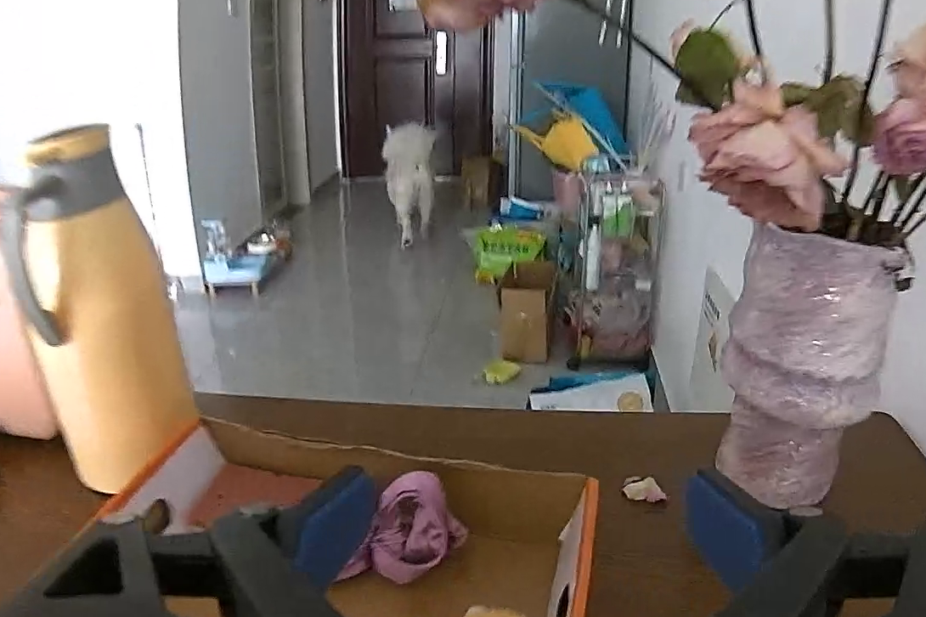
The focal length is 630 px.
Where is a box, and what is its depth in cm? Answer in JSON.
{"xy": [528, 285], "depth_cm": 222.9}
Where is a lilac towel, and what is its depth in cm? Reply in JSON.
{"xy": [410, 538], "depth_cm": 40.2}
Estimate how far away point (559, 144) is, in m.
2.52
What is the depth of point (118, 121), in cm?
230.3
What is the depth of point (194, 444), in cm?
45.6
